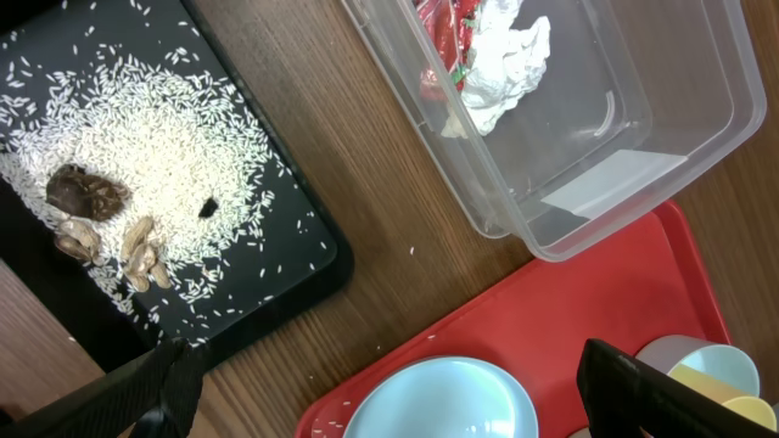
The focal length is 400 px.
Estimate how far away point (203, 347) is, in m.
0.315
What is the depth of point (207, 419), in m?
0.326
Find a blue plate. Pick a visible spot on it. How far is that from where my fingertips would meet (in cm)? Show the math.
Where the fingertips would meet: at (385, 360), depth ~ 9.5 cm
Blue plate: at (453, 397), depth ~ 36.3 cm
Ahead = object depth - fingertip depth = 36.3 - 9.5 = 26.8 cm
Right of the fingertips ~ 6.0 cm
Down from the fingertips ~ 12.9 cm
Straight-line distance = sqrt(ahead**2 + right**2 + down**2) = sqrt(26.8**2 + 6.0**2 + 12.9**2) = 30.3 cm
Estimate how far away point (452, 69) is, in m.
0.282
